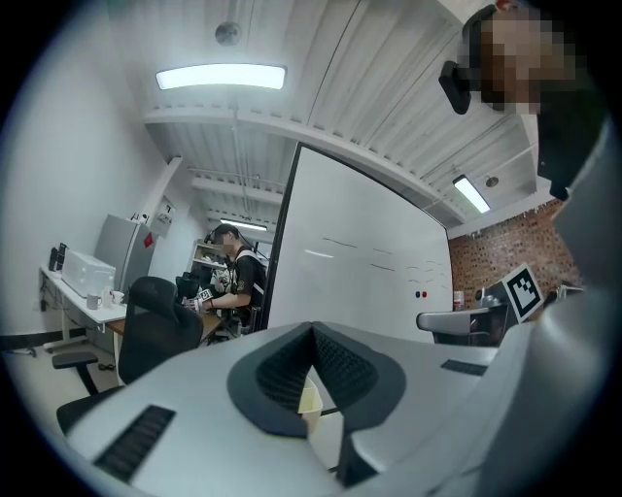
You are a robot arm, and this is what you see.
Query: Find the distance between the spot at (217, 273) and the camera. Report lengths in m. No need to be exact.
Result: 2.1 m from the camera.
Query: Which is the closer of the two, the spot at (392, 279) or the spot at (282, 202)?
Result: The spot at (282, 202).
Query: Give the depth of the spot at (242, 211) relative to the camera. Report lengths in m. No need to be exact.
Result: Around 4.0 m.
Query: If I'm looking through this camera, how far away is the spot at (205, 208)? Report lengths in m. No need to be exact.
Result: The depth is 3.7 m.
